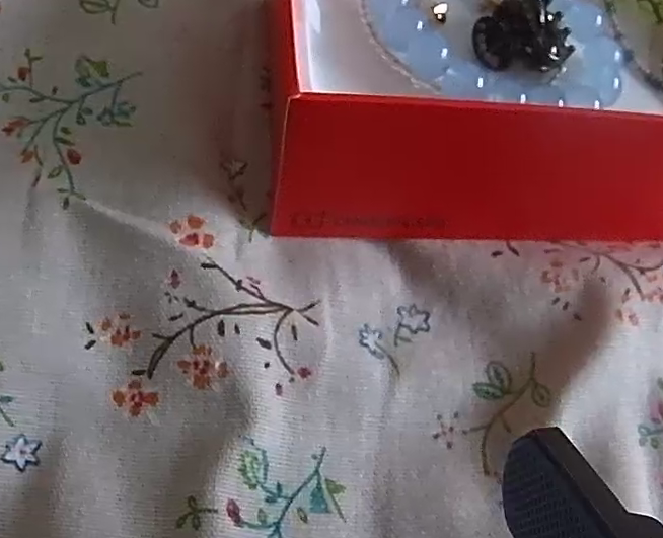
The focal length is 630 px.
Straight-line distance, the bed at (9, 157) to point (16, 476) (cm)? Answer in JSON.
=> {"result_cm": 8.8}
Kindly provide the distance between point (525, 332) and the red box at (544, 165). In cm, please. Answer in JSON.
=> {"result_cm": 4.4}
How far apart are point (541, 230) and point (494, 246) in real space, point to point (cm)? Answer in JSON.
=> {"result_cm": 1.4}
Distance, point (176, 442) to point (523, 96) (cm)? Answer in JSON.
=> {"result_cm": 11.6}
